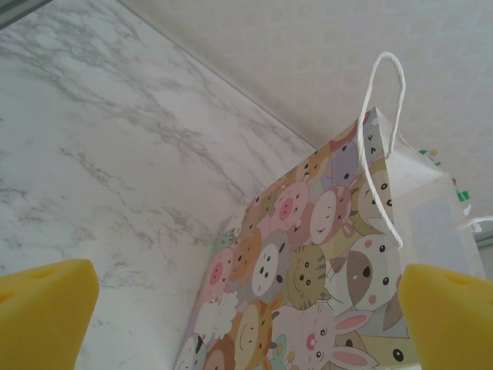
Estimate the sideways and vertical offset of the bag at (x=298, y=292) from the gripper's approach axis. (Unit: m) It's 0.037 metres to the right and 0.108 metres down in the gripper's frame.
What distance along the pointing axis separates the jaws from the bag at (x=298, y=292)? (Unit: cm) Approx. 8.9 centimetres.
